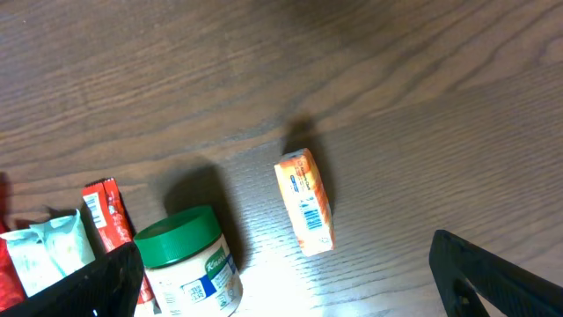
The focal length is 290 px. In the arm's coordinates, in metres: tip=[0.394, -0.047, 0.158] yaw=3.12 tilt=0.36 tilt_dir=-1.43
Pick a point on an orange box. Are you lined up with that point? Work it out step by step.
Orange box: at (300, 183)
Where the gripper would land: (289, 193)
Error right in the image ~ 0.008 m
Error up in the image ~ 0.008 m
Image right, in the arm's axes = (cos(yaw), sin(yaw)) = (cos(3.12), sin(3.12)) = (-1.000, 0.022)
Image up, in the arm's axes = (-sin(yaw), cos(yaw)) = (-0.022, -1.000)
Move = error right * image right + error up * image up = 0.008 * (-1.000, 0.022) + 0.008 * (-0.022, -1.000) = (-0.008, -0.008) m
Goal = tip + move = (0.394, -0.047) + (-0.008, -0.008) = (0.386, -0.055) m
Length of the move = sqrt((-0.008)**2 + (-0.008)**2) = 0.011 m
Lined up (within 0.02 m)? 0.011 < 0.02, so yes
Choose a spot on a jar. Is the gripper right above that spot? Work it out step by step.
Jar: at (190, 269)
Where the gripper would land: (289, 193)
Error right in the image ~ -0.072 m
Error up in the image ~ -0.056 m
Image right, in the arm's axes = (cos(yaw), sin(yaw)) = (cos(3.12), sin(3.12)) = (-1.000, 0.022)
Image up, in the arm's axes = (-sin(yaw), cos(yaw)) = (-0.022, -1.000)
Move = error right * image right + error up * image up = -0.072 * (-1.000, 0.022) + (-0.056) * (-0.022, -1.000) = (0.073, 0.054) m
Goal = tip + move = (0.394, -0.047) + (0.073, 0.054) = (0.467, 0.007) m
Length of the move = sqrt(0.073**2 + 0.054**2) = 0.091 m
Lined up (within 0.02 m)? 0.091 >= 0.02, so no
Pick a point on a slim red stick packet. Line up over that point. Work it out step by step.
Slim red stick packet: at (100, 192)
Where the gripper would land: (289, 193)
Error right in the image ~ -0.181 m
Error up in the image ~ -0.012 m
Image right, in the arm's axes = (cos(yaw), sin(yaw)) = (cos(3.12), sin(3.12)) = (-1.000, 0.022)
Image up, in the arm's axes = (-sin(yaw), cos(yaw)) = (-0.022, -1.000)
Move = error right * image right + error up * image up = -0.181 * (-1.000, 0.022) + (-0.012) * (-0.022, -1.000) = (0.181, 0.008) m
Goal = tip + move = (0.394, -0.047) + (0.181, 0.008) = (0.575, -0.039) m
Length of the move = sqrt(0.181**2 + 0.008**2) = 0.181 m
Lined up to begin with (within 0.02 m)? 0.181 >= 0.02, so no
